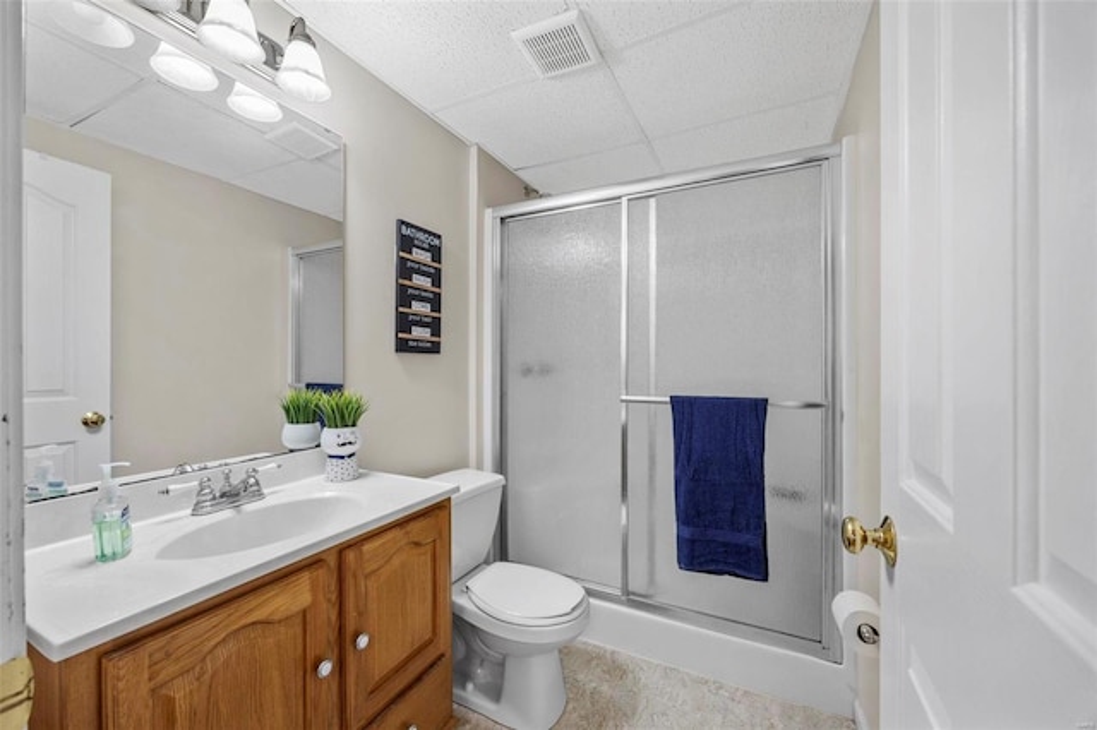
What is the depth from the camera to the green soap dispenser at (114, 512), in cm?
94.1
